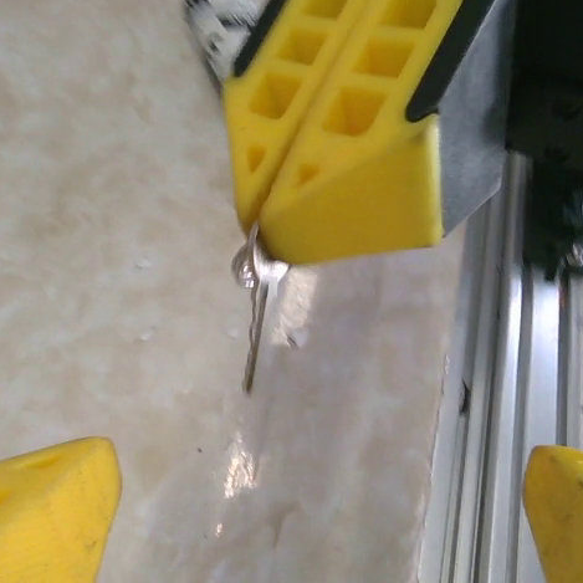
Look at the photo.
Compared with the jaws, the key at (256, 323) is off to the left.
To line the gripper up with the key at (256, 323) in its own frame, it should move 0.043 m left and 0.088 m down.
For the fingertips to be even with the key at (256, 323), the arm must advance 0.207 m.
